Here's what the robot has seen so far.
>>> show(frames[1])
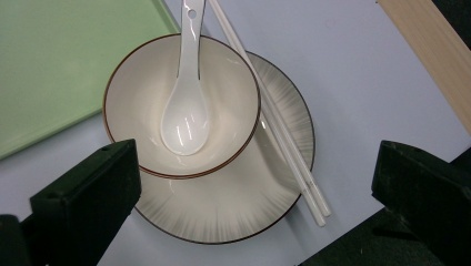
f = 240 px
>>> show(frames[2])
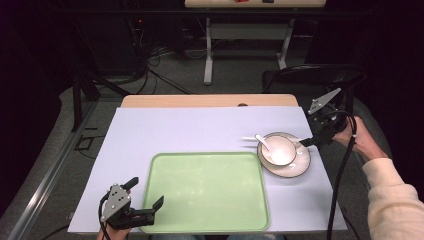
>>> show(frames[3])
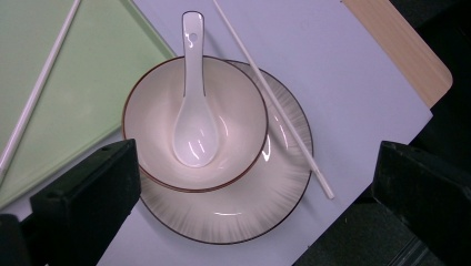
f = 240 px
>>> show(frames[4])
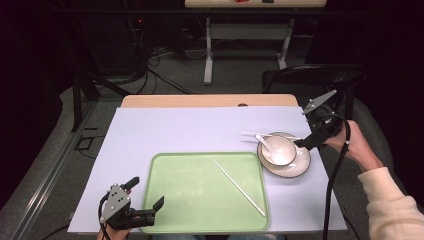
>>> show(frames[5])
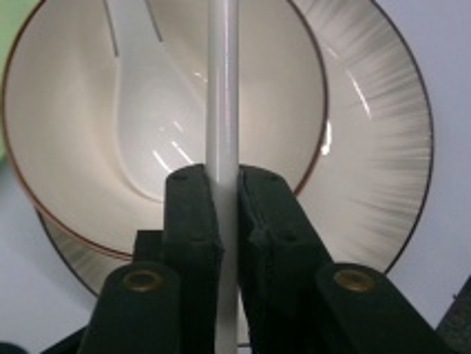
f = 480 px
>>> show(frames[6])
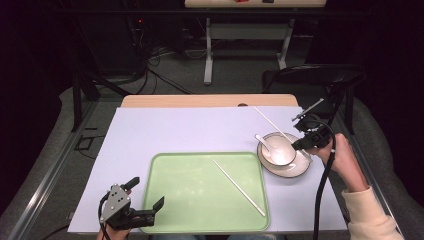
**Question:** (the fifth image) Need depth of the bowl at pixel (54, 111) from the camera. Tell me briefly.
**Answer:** The depth is 18.2 cm.

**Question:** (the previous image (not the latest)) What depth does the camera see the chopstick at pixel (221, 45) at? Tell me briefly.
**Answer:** 9.2 cm or so.

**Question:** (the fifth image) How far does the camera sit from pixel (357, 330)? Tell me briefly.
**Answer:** Estimated at 6.2 cm.

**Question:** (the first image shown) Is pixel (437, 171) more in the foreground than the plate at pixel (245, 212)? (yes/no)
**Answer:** Yes

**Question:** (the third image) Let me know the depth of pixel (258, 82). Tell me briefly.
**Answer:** The depth is 26.1 cm.

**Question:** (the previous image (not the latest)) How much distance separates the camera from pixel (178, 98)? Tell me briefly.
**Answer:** It's roughly 20.0 cm from the lens.

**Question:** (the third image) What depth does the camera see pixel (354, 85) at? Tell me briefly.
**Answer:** Maybe 30.5 cm.

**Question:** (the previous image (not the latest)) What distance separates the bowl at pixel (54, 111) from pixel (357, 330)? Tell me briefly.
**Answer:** approx 15.5 cm

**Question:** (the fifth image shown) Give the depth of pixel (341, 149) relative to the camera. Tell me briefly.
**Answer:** 24.1 cm, roughly.

